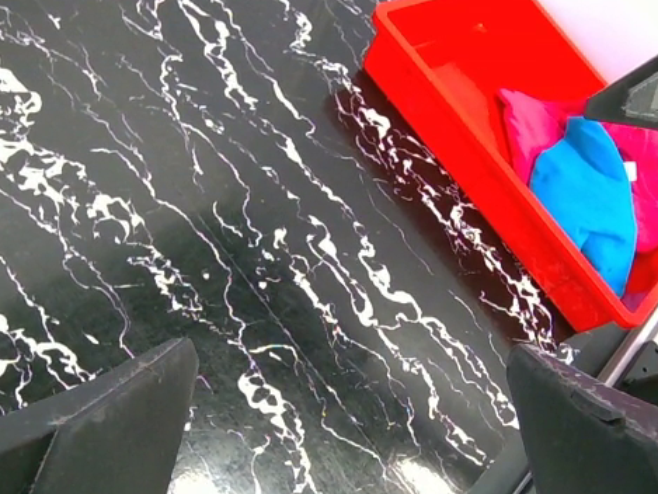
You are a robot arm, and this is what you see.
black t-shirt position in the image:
no black t-shirt in view
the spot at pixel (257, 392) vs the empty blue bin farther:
not in frame
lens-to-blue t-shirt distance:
61.4 centimetres
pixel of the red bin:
(469, 51)
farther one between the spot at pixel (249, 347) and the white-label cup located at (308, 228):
not in view
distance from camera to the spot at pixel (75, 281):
42.5 centimetres
